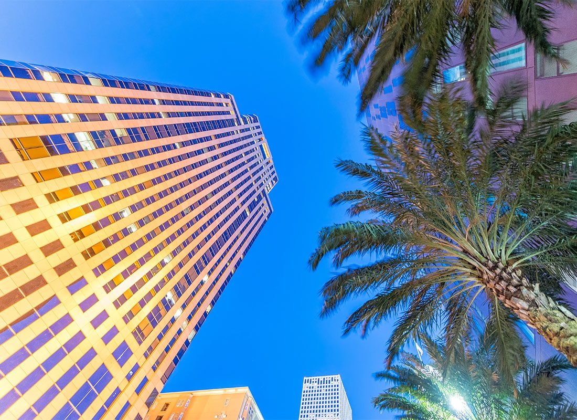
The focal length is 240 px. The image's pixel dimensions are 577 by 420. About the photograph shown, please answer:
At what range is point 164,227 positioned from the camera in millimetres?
33281

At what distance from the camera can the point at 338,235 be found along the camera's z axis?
7527 mm

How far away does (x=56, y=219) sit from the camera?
20609 mm

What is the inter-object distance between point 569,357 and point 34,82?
1447 inches

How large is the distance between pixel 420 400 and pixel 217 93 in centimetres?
7606

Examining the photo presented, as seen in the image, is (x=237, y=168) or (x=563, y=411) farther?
(x=237, y=168)

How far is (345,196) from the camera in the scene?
29.8 ft

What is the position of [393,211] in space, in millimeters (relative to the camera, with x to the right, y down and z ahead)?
(3545, 44, 8148)

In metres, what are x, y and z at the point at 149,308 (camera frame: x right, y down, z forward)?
(-15.98, 11.28, 27.59)

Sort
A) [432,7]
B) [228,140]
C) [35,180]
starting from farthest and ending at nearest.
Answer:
[228,140] > [35,180] > [432,7]

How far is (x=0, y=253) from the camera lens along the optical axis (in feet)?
54.6

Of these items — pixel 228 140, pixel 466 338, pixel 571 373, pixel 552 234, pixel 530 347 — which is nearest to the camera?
pixel 552 234

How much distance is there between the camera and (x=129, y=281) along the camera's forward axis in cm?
2577

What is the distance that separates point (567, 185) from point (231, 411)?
53070 mm

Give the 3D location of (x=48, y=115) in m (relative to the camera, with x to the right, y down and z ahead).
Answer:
(-22.46, -8.81, 22.52)

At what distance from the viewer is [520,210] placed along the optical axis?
25.2 feet

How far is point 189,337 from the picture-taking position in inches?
1305

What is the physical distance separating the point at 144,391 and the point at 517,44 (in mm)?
39203

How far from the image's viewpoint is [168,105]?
42.1m

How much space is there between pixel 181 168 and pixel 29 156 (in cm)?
2128

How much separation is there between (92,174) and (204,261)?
20843 mm

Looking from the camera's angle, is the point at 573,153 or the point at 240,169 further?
the point at 240,169

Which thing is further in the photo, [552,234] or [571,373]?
[571,373]
